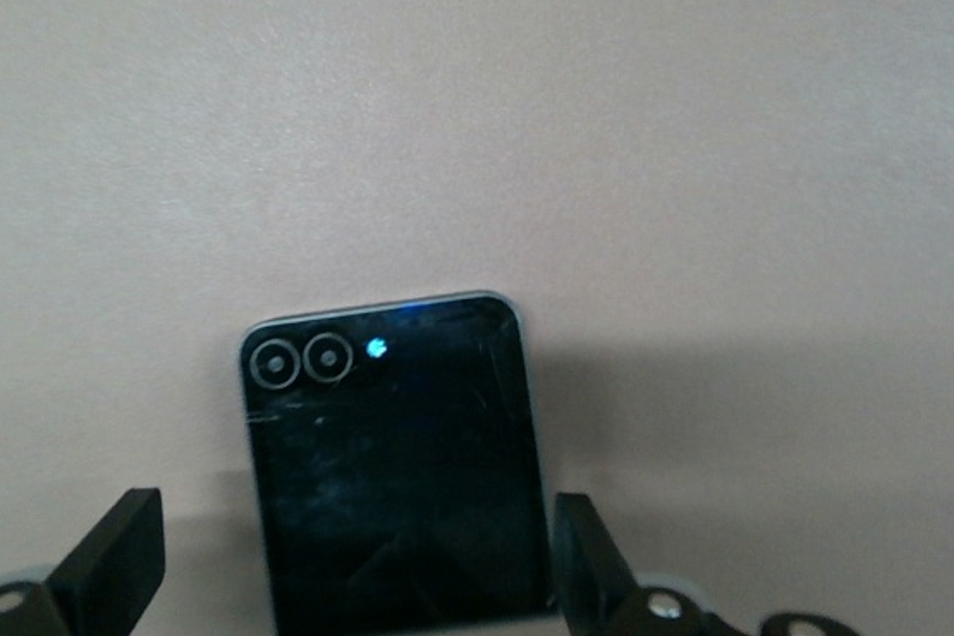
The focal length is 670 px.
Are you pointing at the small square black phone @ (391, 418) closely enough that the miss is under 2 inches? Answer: yes
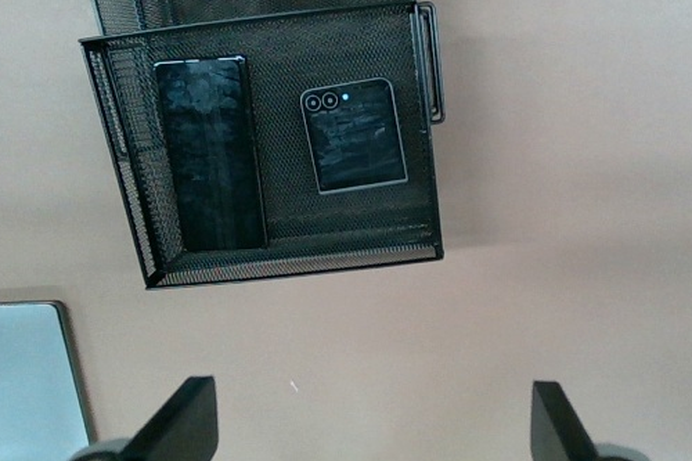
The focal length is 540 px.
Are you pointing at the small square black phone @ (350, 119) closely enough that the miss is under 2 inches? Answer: no
